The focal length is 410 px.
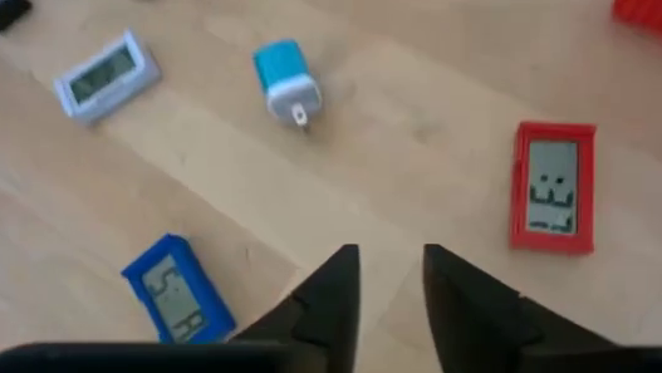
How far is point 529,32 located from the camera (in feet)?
0.739

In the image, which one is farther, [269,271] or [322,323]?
[269,271]

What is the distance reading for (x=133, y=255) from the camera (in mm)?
247

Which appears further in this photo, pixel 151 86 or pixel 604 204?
pixel 151 86

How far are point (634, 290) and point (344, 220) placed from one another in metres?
0.141

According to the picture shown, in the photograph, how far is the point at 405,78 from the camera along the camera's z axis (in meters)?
0.237

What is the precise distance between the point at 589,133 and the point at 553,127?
0.017m

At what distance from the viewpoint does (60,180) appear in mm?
277

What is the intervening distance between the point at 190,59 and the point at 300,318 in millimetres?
256

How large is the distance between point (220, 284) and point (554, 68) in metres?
0.219

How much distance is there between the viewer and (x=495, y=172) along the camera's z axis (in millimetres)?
208

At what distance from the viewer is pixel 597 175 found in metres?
0.195

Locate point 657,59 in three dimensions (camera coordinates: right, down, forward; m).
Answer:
(0.170, -0.066, 0.203)

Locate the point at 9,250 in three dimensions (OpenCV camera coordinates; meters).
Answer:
(-0.207, 0.041, 0.271)

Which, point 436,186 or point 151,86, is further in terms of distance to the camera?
point 151,86

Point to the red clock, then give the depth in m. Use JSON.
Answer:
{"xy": [554, 187], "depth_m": 0.189}

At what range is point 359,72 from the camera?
0.805ft

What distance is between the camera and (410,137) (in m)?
0.226
